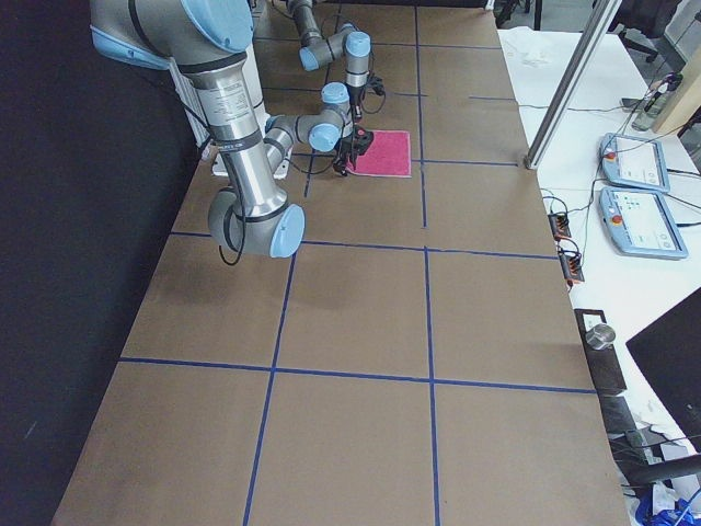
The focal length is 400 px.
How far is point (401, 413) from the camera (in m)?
0.961
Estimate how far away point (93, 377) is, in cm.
109.9
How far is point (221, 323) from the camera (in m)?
1.095
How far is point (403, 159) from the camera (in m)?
1.464
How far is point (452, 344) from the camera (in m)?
1.064
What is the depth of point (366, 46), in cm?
127.6
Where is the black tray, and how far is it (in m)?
(604, 369), 1.061 m
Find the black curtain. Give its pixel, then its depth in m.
(100, 152), 1.017 m
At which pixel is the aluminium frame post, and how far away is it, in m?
(599, 20), 1.021 m
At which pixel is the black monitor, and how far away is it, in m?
(667, 354), 0.884 m
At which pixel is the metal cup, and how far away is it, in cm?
(601, 335), 109.4 cm
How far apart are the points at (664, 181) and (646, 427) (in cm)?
95.8
